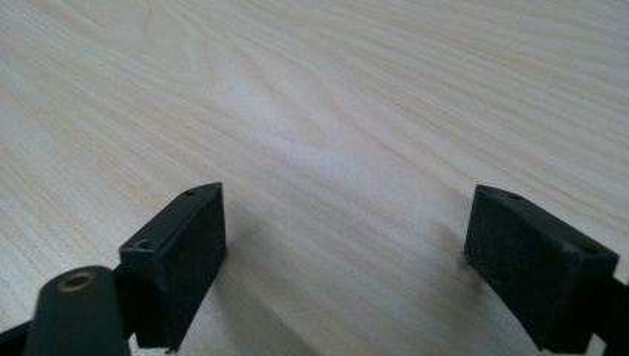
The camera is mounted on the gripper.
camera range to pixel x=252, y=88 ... 0.137 meters
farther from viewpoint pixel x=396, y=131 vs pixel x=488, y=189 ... pixel x=396, y=131
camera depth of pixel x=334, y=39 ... 0.153 meters
